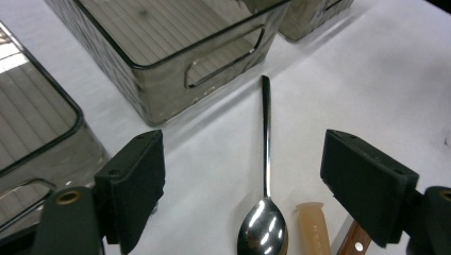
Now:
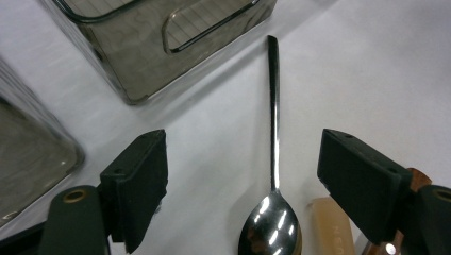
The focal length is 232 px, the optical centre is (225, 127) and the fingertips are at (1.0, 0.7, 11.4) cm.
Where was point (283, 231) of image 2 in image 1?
[273, 231]
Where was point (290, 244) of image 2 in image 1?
[279, 243]
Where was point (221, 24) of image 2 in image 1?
[227, 67]
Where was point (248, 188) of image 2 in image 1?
[245, 196]
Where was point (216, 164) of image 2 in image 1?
[219, 176]
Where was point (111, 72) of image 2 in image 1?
[145, 101]
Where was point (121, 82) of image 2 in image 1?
[150, 108]
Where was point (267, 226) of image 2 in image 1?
[260, 227]
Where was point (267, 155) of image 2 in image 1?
[261, 170]
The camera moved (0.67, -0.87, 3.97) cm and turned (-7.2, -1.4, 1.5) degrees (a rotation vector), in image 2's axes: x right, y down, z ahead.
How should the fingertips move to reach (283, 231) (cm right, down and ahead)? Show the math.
Match in image 1: (273, 231)
Lens distortion: small
With the camera's turn undone = (273, 231) rotated by (7.2, 1.4, -1.5) degrees = (279, 197)
Shift in y = 197 - 231 = -34 px
Pixels from centre = 197 - 127 = 70 px
Depth = (focal length * move down - pixels from centre * move ahead) / shift = (232 * (-0.87) - 70 * 3.97) / (-34) = (-201.84 - 277.9) / (-34) = -479.74 / (-34) = 14.1 cm
Right of the camera = (x - centre x) * depth / focal length = (283 - 225) * 14.1 / 232 = 3.5 cm
Down from the camera = (y - centre y) * depth / focal length = (231 - 127) * 14.1 / 232 = 6.3 cm
Offset = (right, down, depth) - fingertips = (3.5, 6.3, 14.1) - (1.0, 0.7, 11.4) = (2.5, 5.6, 2.7) cm
Would closing now pinch that exact spot? no
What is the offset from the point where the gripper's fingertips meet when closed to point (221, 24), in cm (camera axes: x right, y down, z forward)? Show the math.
Match in image 1: (227, 67)
Lens distortion: small
With the camera's turn undone = (227, 67) rotated by (7.2, 1.4, -1.5) degrees = (231, 35)
Shift in y = 35 - 24 = 11 px
Pixels from centre = 35 - 127 = -92 px
Depth = (focal length * move down - pixels from centre * move ahead) / shift = (232 * (-0.87) - (-92) * 3.97) / 11 = (-201.84 - (-365.24)) / 11 = 163.4 / 11 = 14.9 cm
Right of the camera = (x - centre x) * depth / focal length = (221 - 225) * 14.9 / 232 = -0.3 cm
Down from the camera = (y - centre y) * depth / focal length = (24 - 127) * 14.9 / 232 = -6.6 cm
Offset = (right, down, depth) - fingertips = (-0.3, -6.6, 14.9) - (1.0, 0.7, 11.4) = (-1.3, -7.3, 3.5) cm
Would closing now pinch that exact spot? no
